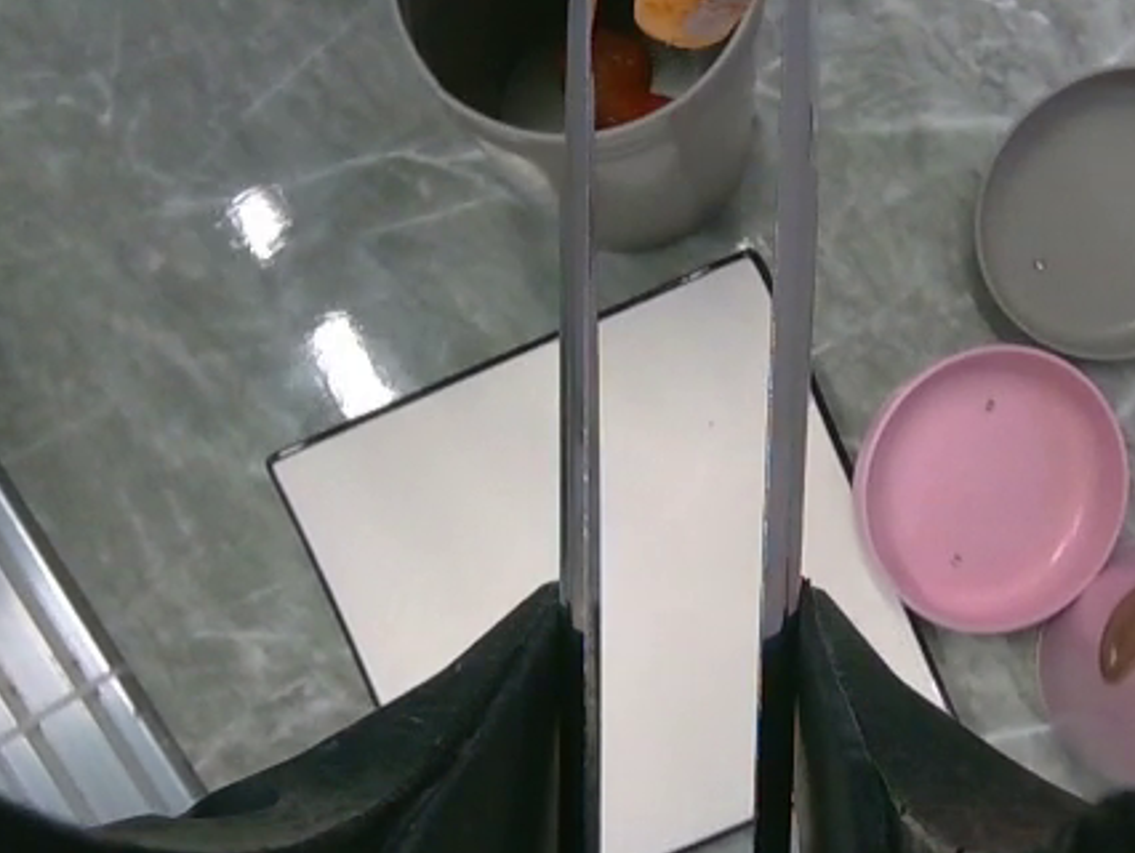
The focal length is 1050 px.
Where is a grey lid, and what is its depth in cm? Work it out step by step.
Pixel: (1120, 214)
Opposite edges: (1121, 70), (1121, 358)
Apparent span = 358 - 70 = 288 px
Actual span: about 11.2 cm
Distance from the camera = focal length * actual span / apparent span = 1050 * 11.2 / 288 = 40.8 cm
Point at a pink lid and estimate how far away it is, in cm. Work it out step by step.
Pixel: (992, 489)
Opposite edges: (879, 566), (1110, 413)
Apparent span = sqrt((1110 - 879)^2 + (566 - 413)^2) = 277 px
Actual span: about 11.1 cm
Distance from the camera = focal length * actual span / apparent span = 1050 * 11.1 / 277 = 42.1 cm
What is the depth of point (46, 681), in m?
0.444
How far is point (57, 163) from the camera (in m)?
0.441
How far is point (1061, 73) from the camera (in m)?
0.436
